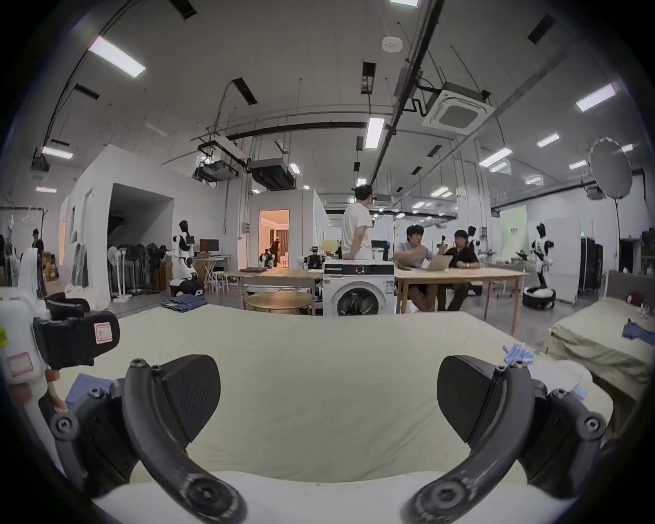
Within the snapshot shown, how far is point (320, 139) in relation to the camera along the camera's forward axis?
651.9 cm

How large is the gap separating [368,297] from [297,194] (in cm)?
572.5

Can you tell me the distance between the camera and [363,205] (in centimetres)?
215.6

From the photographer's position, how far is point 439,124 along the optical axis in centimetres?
251.6

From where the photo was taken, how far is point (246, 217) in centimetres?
627.7

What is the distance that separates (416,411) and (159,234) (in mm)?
5970

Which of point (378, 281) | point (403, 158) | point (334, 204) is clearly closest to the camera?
point (378, 281)

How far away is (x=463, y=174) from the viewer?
522.1 centimetres

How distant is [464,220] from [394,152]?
412.4 centimetres

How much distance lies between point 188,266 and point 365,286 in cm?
354.6

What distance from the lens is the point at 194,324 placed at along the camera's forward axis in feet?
2.575

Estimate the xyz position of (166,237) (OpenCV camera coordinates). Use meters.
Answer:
(-4.180, -0.645, 3.885)

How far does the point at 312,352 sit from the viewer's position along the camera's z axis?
0.662m

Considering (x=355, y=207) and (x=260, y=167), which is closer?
(x=355, y=207)

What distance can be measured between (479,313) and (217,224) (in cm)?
722.5

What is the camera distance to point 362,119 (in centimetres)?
482.5

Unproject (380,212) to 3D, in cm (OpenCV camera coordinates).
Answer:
(253.8, -238.0, 881.0)

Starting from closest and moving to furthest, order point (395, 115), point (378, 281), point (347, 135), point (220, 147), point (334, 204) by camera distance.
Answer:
point (378, 281)
point (395, 115)
point (220, 147)
point (347, 135)
point (334, 204)

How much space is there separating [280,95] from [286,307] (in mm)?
5568

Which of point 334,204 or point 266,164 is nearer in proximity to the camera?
point 266,164

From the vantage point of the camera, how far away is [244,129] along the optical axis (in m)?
5.110

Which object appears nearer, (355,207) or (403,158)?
(355,207)

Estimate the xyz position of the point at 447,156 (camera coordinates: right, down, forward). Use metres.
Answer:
(4.004, -3.507, 5.035)
